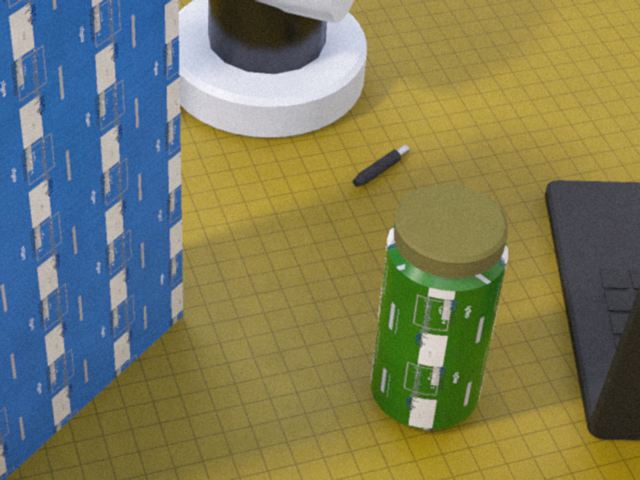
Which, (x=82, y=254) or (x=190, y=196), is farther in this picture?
(x=190, y=196)

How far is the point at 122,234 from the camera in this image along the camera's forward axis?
801 mm

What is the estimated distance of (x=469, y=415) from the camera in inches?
33.70

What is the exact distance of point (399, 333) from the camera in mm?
804

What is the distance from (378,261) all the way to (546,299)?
108 millimetres

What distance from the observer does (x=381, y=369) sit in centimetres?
83.8

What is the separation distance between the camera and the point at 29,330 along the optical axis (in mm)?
766

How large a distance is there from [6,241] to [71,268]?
6.6cm

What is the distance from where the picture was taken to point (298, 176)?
1002 mm

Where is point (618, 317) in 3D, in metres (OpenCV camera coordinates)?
(0.181, 0.047, 0.908)

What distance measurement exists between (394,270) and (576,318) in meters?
0.174

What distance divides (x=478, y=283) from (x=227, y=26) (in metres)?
0.321

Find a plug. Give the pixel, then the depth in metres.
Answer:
(380, 166), 1.002 metres

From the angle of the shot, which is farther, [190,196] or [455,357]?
[190,196]

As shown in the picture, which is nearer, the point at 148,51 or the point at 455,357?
the point at 148,51

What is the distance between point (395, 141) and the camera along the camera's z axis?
103.3 centimetres

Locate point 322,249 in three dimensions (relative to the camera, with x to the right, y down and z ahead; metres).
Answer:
(0.002, 0.006, 0.954)

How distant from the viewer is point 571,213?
973mm
